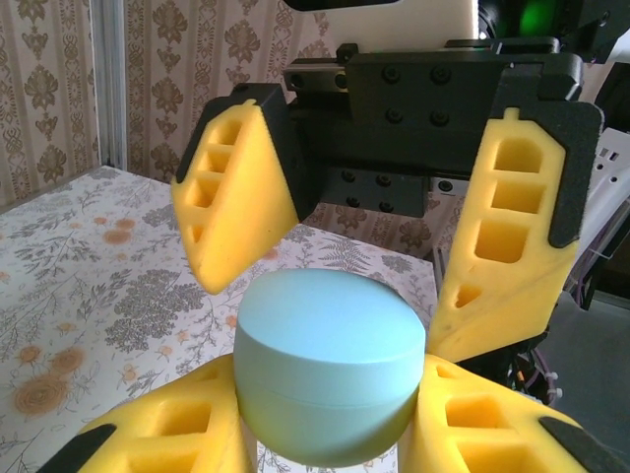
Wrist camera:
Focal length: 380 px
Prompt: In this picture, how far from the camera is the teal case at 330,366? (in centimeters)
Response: roughly 6 cm

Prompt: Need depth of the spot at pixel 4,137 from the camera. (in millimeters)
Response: roughly 597 mm

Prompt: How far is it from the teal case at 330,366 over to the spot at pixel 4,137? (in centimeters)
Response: roughly 75 cm

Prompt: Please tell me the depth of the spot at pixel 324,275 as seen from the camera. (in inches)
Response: roughly 4 in

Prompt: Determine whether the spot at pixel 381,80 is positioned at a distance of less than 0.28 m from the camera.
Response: yes

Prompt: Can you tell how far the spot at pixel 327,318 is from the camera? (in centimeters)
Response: roughly 8 cm

